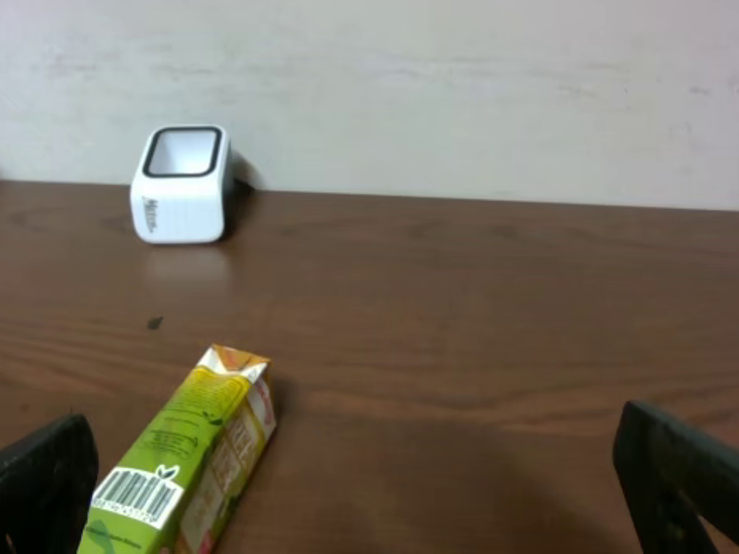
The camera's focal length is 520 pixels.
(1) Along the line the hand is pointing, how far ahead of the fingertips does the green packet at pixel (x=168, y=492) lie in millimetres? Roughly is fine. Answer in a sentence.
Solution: It's 80 millimetres.
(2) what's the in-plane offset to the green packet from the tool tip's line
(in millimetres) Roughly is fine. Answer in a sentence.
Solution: Adjust 73 millimetres left and 101 millimetres down.
